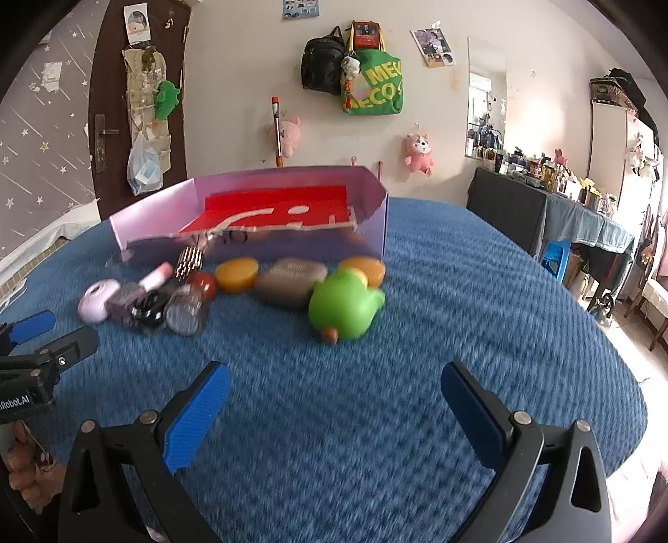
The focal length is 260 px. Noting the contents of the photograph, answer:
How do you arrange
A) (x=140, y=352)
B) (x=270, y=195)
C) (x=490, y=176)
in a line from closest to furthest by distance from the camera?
1. (x=140, y=352)
2. (x=270, y=195)
3. (x=490, y=176)

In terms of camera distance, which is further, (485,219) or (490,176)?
(485,219)

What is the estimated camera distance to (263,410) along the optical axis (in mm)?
112

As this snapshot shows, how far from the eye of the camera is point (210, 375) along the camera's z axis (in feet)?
0.294

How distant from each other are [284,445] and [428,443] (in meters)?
0.065

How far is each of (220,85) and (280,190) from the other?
132.3 cm

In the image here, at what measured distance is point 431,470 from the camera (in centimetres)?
8.4

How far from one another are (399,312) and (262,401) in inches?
4.31

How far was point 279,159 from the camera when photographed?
1192mm

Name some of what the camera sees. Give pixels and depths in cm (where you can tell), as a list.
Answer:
- green toy [347, 305]: 14.4 cm
- box [376, 201]
- cluttered dark sideboard [543, 201]: 76.2 cm

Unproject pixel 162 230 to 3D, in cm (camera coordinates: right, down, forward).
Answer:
(-25.8, -8.9, 31.3)

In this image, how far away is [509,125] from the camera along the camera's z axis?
112.7 centimetres

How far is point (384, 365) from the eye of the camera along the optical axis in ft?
0.448

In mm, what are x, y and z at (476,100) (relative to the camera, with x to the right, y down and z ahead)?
(867, -1159, 1066)

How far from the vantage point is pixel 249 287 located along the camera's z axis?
195 mm

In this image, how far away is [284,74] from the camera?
1.011m

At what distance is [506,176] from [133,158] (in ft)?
5.967
